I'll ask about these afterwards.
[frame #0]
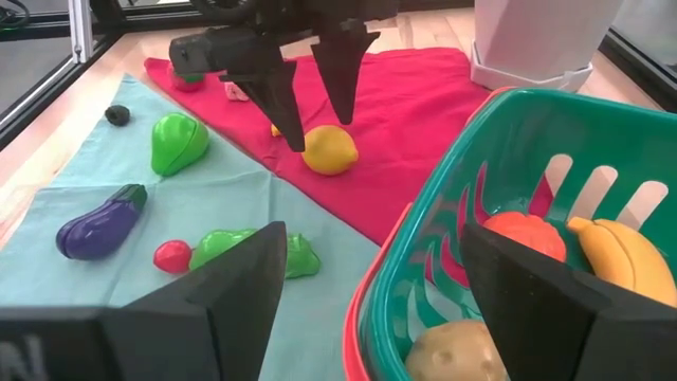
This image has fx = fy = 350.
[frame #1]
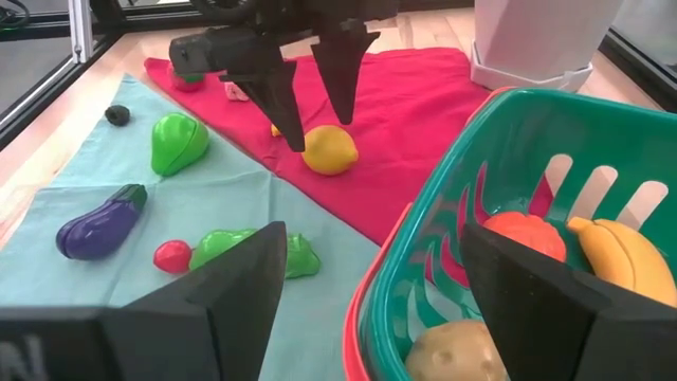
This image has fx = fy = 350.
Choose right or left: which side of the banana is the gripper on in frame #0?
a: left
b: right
a
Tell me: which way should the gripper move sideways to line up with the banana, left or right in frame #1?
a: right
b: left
a
